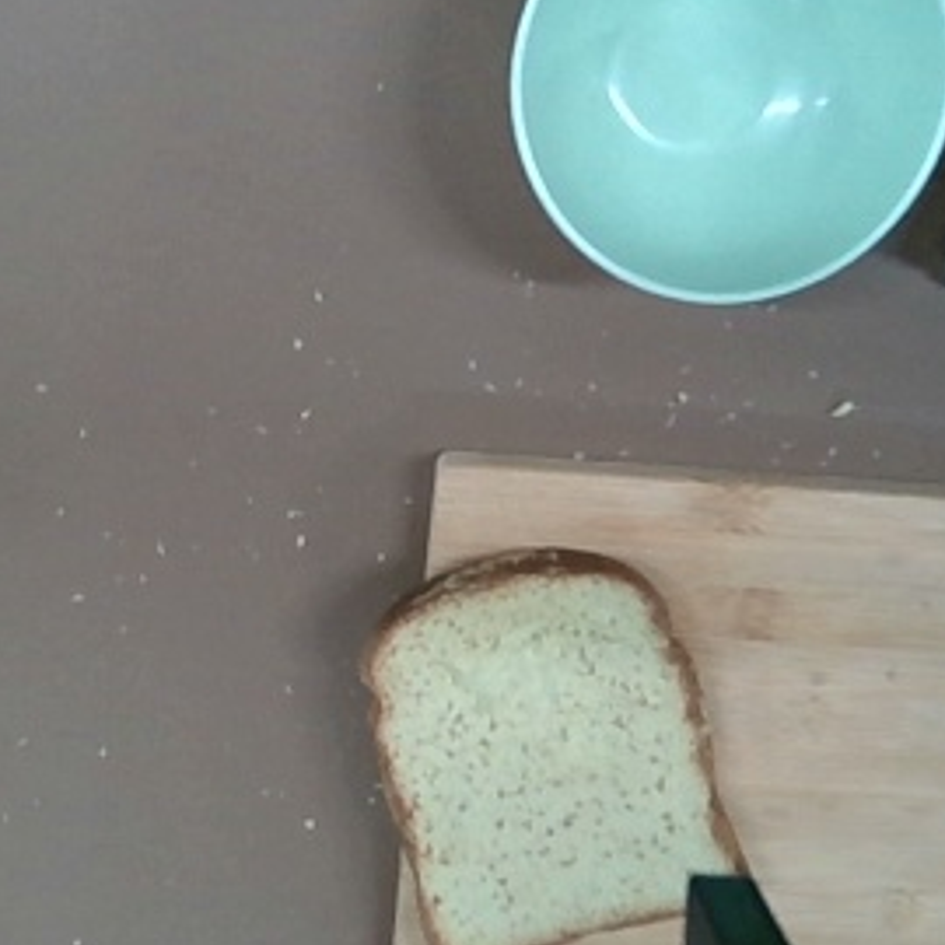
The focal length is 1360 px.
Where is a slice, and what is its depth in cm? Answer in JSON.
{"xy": [537, 719], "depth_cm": 44.1}
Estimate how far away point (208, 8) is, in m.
0.41
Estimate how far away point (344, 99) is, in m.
0.42
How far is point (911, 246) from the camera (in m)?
0.43
